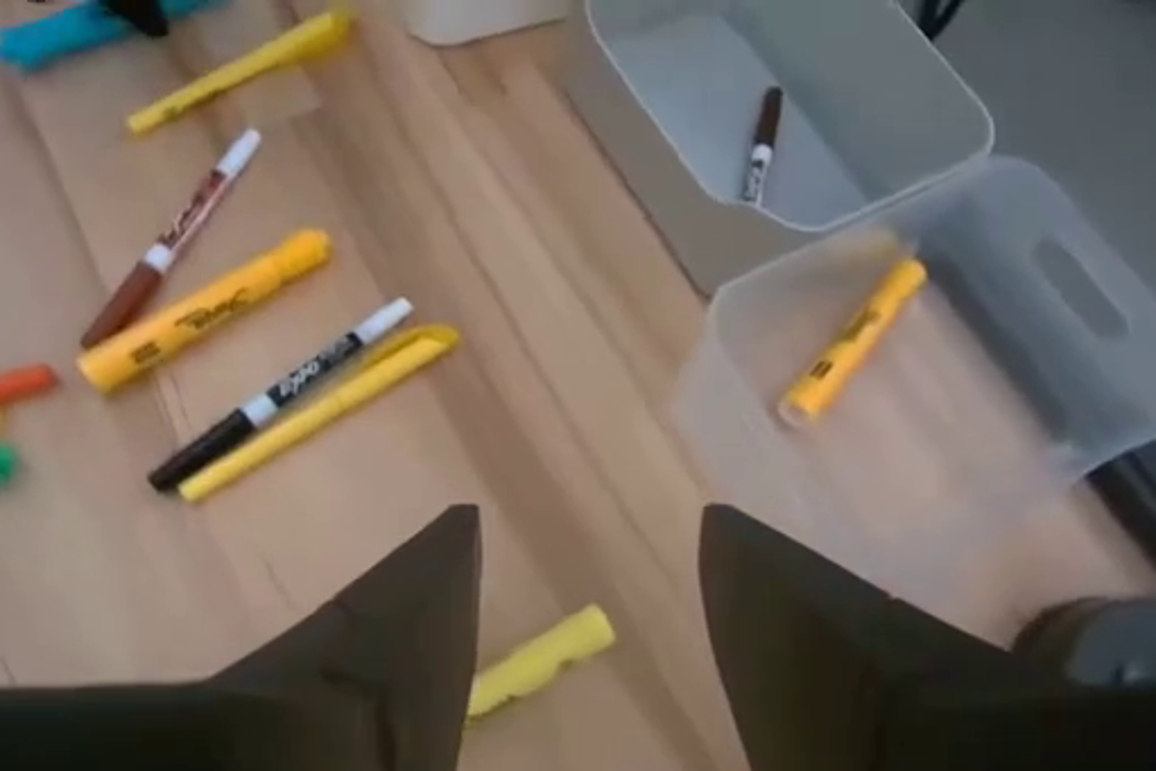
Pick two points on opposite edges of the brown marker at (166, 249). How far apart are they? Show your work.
Physical span ≈ 13.4 cm
Endpoints: (91, 347), (257, 133)
Span in pixels = √((257 − 91)² + (347 − 133)²) = 271 px
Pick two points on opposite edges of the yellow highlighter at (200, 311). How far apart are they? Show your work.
Physical span ≈ 12.0 cm
Endpoints: (87, 377), (328, 239)
Span in pixels = √((328 − 87)² + (377 − 239)²) = 278 px
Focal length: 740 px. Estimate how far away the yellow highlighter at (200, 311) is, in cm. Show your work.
Depth = focal length × physical span ÷ span in pixels = 740 × 12.0 ÷ 278 = 31.9 cm
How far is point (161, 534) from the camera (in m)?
0.302
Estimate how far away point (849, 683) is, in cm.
6.7
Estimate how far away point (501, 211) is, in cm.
38.0
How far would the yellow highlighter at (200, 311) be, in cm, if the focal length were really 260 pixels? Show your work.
Depth = focal length × physical span ÷ span in pixels = 260 × 12.0 ÷ 278 = 11.2 cm
